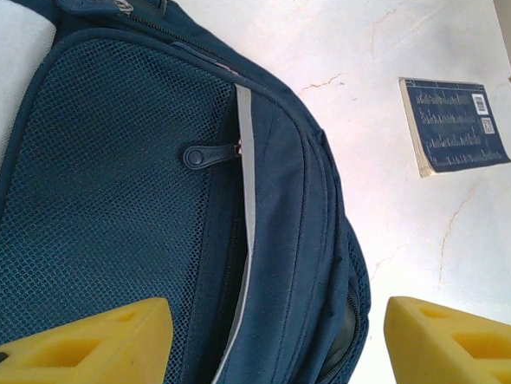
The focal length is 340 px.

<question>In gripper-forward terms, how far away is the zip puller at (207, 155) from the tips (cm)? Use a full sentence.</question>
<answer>To be level with the zip puller at (207, 155), the gripper must still advance 10.7 cm.</answer>
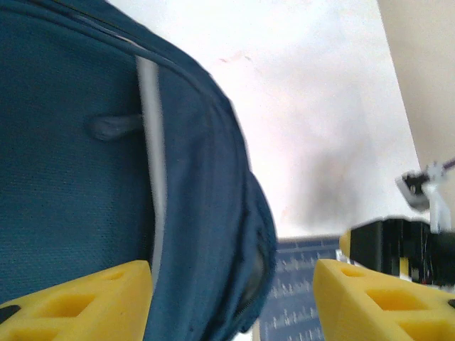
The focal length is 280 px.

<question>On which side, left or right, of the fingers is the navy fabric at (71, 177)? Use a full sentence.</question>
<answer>To bring the tool in line with the navy fabric at (71, 177), nudge it left.</answer>
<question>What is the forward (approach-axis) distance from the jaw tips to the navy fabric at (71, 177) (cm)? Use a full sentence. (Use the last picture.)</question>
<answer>The gripper's remaining advance to be level with the navy fabric at (71, 177) is 6.5 cm.</answer>
